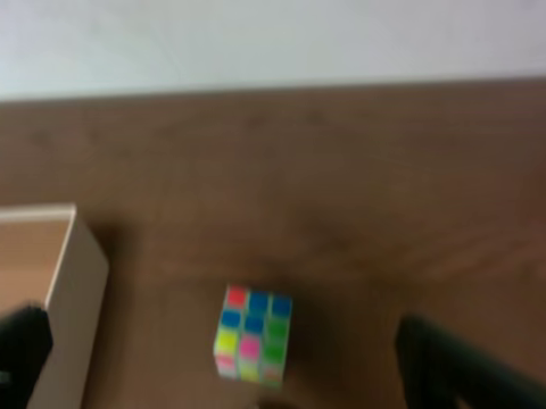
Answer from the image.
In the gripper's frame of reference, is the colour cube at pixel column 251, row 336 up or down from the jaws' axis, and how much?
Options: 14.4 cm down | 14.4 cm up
14.4 cm down

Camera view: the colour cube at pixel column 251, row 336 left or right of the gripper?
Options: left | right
right

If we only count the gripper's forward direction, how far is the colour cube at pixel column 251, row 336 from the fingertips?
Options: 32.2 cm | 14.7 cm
14.7 cm

